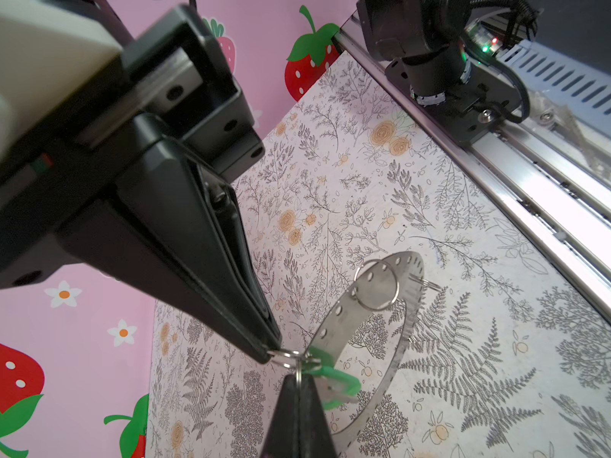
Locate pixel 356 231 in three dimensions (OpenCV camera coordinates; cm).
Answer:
(7.1, 0.4, 36.3)

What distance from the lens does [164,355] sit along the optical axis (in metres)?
0.56

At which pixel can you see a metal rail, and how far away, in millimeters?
(540, 178), 256 millimeters

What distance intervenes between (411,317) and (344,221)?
0.509 ft

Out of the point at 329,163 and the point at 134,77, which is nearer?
the point at 134,77

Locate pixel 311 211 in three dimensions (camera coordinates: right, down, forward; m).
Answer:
(0.009, -0.026, 0.431)

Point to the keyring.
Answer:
(398, 289)

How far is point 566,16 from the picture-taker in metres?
0.29

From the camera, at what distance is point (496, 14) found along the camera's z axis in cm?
34.6

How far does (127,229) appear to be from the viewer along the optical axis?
7.8 cm

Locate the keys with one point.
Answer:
(335, 381)

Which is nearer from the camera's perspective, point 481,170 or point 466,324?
point 466,324

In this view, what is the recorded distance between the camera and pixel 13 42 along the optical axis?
0.05 metres

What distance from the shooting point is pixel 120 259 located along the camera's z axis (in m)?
0.08

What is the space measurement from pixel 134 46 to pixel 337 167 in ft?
1.21

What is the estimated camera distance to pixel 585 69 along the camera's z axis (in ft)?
0.87

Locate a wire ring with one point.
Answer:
(299, 360)

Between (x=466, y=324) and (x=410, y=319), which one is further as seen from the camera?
(x=410, y=319)

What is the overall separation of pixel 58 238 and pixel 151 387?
634mm

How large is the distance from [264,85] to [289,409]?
2.087 ft

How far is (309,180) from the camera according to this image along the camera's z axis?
462mm
